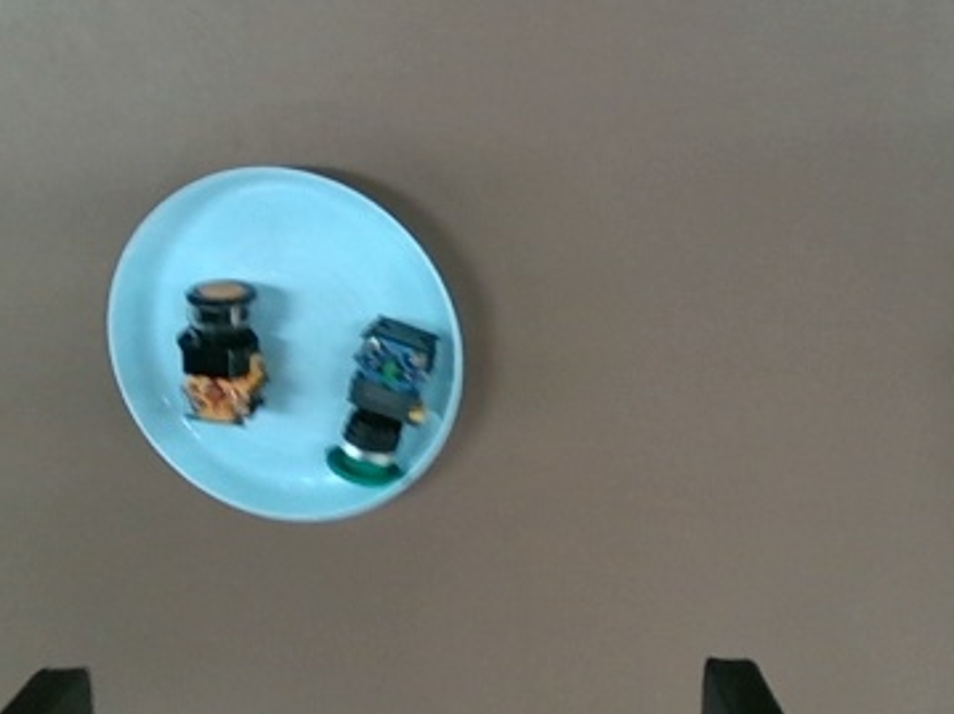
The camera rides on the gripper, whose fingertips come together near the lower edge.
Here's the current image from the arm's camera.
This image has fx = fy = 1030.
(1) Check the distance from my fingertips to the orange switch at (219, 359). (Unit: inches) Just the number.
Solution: 14.1
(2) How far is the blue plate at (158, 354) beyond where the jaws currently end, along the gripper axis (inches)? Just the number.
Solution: 14.9
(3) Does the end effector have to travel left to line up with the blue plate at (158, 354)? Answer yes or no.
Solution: Yes.
